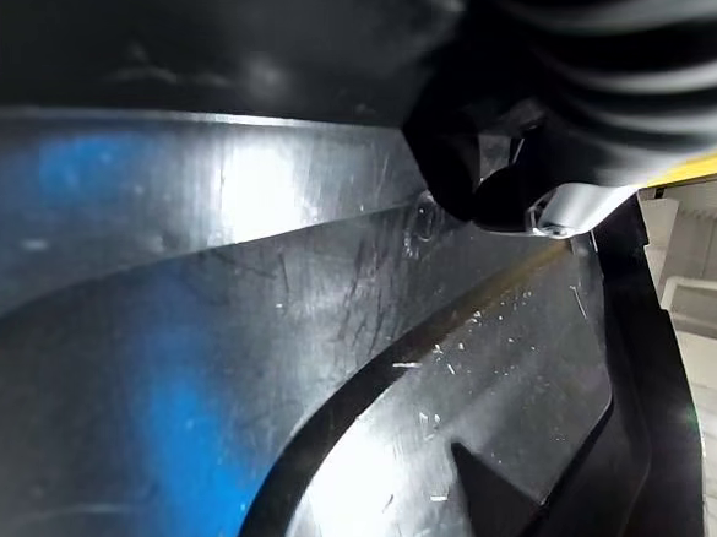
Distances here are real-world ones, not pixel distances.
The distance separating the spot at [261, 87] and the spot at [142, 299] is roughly 52 millimeters.
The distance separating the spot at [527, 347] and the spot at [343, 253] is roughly 104 millimeters.
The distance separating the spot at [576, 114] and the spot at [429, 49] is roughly 30 millimeters.
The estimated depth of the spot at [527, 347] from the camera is 164 millimeters.
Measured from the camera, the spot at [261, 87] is 84 millimeters away.
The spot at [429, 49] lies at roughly 74 millimeters from the camera.
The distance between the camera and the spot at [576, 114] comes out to 63 millimeters.
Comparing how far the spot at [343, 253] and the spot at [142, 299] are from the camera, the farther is the spot at [343, 253].
